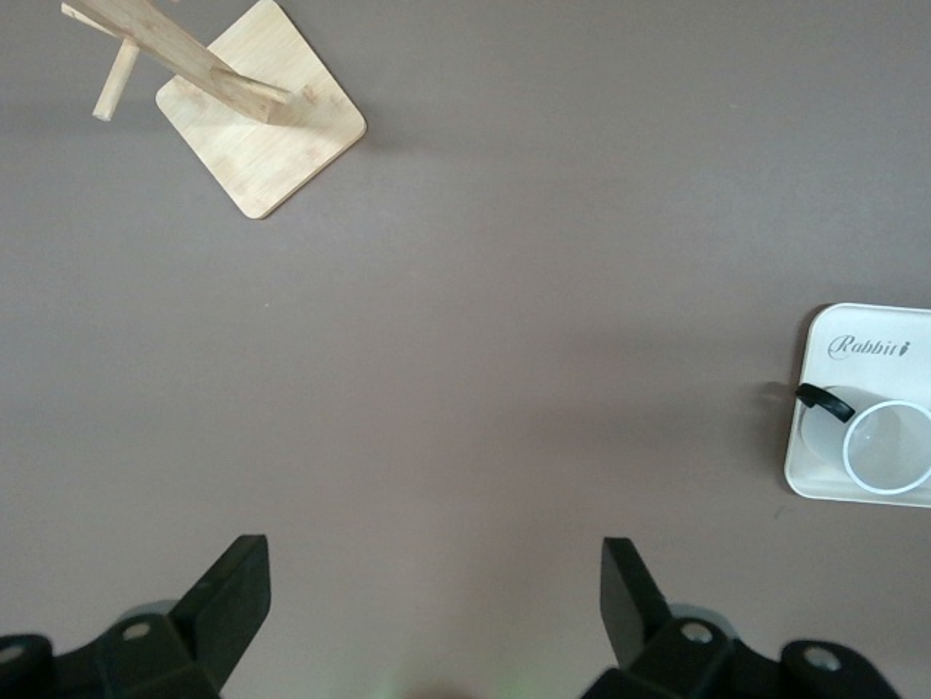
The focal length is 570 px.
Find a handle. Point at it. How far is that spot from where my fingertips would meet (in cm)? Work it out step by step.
Where the fingertips would meet: pixel (434, 568), depth ≈ 16.4 cm
Handle: pixel (809, 393), depth ≈ 57.8 cm
Forward = object depth - fingertip depth = 57.8 - 16.4 = 41.4 cm
Right of the fingertips ≈ 36.1 cm
Down from the fingertips ≈ -2.3 cm
Straight-line distance = √(forward² + right² + down²) = √(41.4² + 36.1² + (-2.3)²) = 55.0 cm
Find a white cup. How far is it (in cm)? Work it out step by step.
Location: (874, 436)
Opposite edges: (861, 486), (864, 391)
Size in the image = √((864 - 861)² + (486 - 391)²) = 95 px
Physical size ≈ 9.6 cm
Depth = focal length × physical size / size in the image = 570 × 9.6 / 95 = 57.6 cm
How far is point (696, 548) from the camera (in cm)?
65.3
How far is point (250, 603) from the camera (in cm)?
14.1
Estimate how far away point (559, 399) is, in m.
0.628
